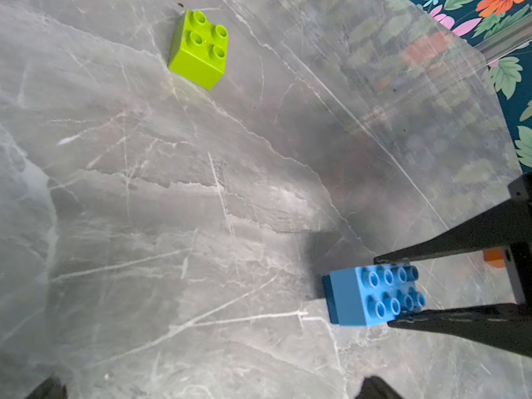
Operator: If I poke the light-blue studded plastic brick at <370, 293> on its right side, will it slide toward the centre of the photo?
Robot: yes
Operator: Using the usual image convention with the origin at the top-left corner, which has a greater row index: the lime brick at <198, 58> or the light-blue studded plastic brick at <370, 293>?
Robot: the light-blue studded plastic brick
